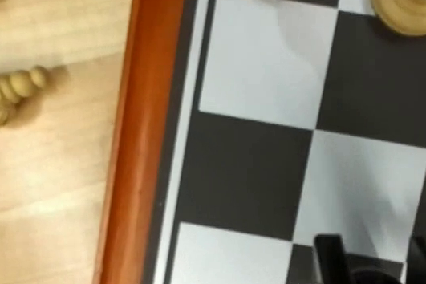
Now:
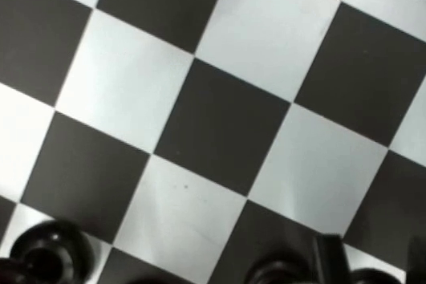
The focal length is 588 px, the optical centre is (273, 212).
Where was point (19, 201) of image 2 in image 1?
out of view
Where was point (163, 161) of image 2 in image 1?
out of view
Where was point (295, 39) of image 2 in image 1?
out of view
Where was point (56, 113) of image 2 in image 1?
out of view
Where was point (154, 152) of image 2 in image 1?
out of view
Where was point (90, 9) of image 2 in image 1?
out of view
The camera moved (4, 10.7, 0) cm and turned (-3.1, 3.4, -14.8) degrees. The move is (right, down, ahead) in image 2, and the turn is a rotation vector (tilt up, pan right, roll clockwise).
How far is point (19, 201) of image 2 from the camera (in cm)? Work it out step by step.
In image 1: out of view, so can't triangulate
Depth ≈ 22.7 cm
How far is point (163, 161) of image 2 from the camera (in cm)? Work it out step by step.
In image 1: out of view, so can't triangulate
Depth ≈ 22.2 cm
